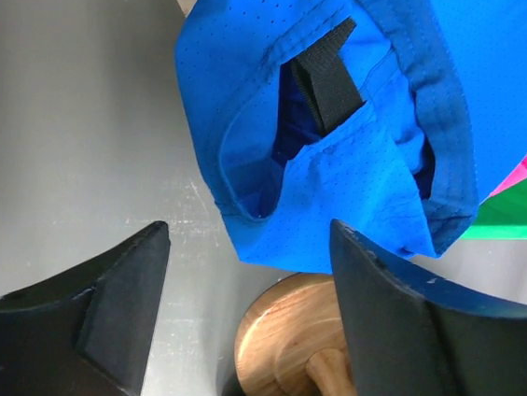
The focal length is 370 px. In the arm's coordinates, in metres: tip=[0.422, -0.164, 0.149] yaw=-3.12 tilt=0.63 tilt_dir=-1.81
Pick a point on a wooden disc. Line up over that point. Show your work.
Wooden disc: pixel (293, 322)
Spot straight below the gripper: (247, 229)
Error right in the image ≈ 0.056 m
Error up in the image ≈ -0.133 m
Image right, in the arm's axes = (cos(yaw), sin(yaw)) = (cos(-3.12), sin(-3.12)) = (-1.000, -0.022)
Image up, in the arm's axes = (-sin(yaw), cos(yaw)) = (0.022, -1.000)
Move = error right × image right + error up × image up = 0.056 × (-1.000, -0.022) + (-0.133) × (0.022, -1.000) = (-0.059, 0.132) m
New position = tip + move = (0.422, -0.164) + (-0.059, 0.132) = (0.363, -0.032) m
Length of the move = √((-0.059)² + 0.132²) = 0.145 m
Lined up to begin with (within 0.02 m)? 0.145 ≥ 0.02, so no
